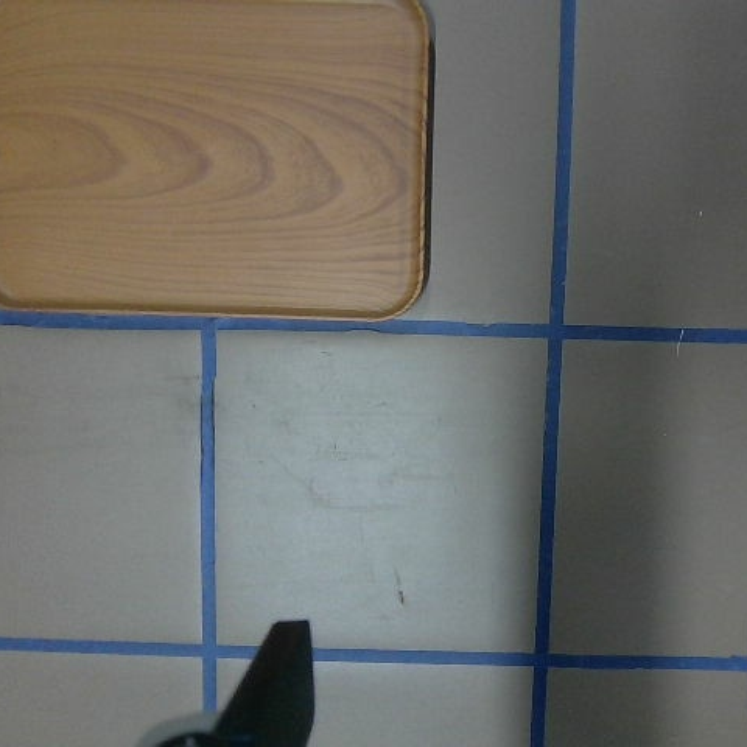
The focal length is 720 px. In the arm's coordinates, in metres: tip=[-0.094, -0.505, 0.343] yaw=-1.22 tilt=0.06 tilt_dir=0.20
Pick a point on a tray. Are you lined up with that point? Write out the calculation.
Tray: at (181, 156)
Where the gripper would land: (488, 433)
Error right in the picture ≈ -0.203 m
Error up in the picture ≈ 0.194 m
Picture right, in the arm's axes = (cos(yaw), sin(yaw)) = (cos(-1.22), sin(-1.22)) = (0.344, -0.939)
Picture up, in the arm's axes = (-sin(yaw), cos(yaw)) = (0.939, 0.344)
Move = error right * picture right + error up * picture up = -0.203 * (0.344, -0.939) + 0.194 * (0.939, 0.344) = (0.112, 0.257) m
Target = tip + move = (-0.094, -0.505) + (0.112, 0.257) = (0.018, -0.248) m
Length of the move = sqrt(0.112^2 + 0.257^2) = 0.280 m
Lined up (within 0.02 m)? 0.280 >= 0.02, so no
